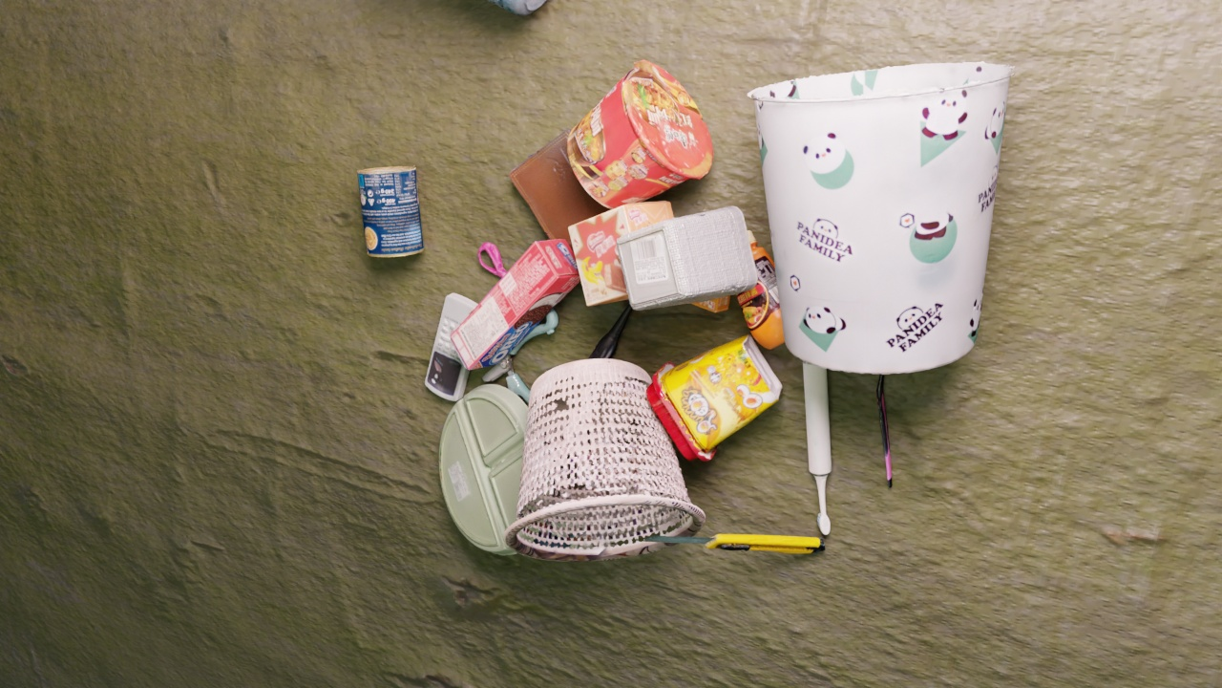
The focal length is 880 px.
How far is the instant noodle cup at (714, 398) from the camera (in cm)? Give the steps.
Edges: (663, 426), (767, 361)
Actual size across the line of sight ≈ 14.1 cm
Size in pixels = √((767 - 663)² + (426 - 361)²) = 123 px
Distance from the camera = focal length · actual size / size in pixels = 880 · 14.1 / 123 = 100.9 cm
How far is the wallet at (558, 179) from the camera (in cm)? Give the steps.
Edges: (538, 150), (584, 220)
Actual size across the line of sight ≈ 10.0 cm
Size in pixels = √((584 - 538)² + (220 - 150)²) = 84 px
Distance from the camera = focal length · actual size / size in pixels = 880 · 10.0 / 84 = 104.8 cm
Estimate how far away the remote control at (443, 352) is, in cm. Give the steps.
Edges: (465, 296), (441, 398)
Actual size across the line of sight ≈ 14.2 cm
Size in pixels = √((465 - 441)² + (398 - 296)²) = 105 px
Distance from the camera = focal length · actual size / size in pixels = 880 · 14.2 / 105 = 119.0 cm
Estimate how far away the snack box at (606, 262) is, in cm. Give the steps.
Edges: (569, 241), (673, 214)
Actual size across the line of sight ≈ 11.9 cm
Size in pixels = √((673 - 569)² + (241 - 214)²) = 107 px
Distance from the camera = focal length · actual size / size in pixels = 880 · 11.9 / 107 = 97.9 cm
